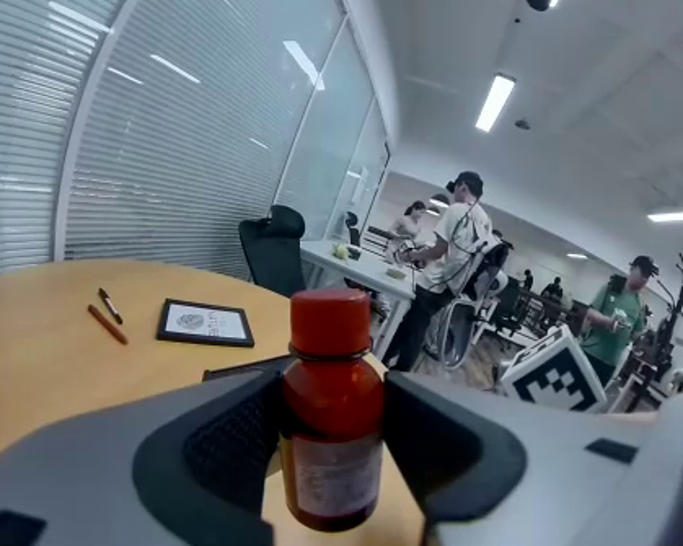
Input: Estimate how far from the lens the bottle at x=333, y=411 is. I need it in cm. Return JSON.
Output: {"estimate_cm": 7.9}
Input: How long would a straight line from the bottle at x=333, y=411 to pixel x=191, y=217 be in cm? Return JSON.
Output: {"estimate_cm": 108.1}
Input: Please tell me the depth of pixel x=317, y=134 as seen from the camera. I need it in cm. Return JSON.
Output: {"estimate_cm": 154.6}
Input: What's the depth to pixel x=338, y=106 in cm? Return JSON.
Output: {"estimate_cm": 162.0}
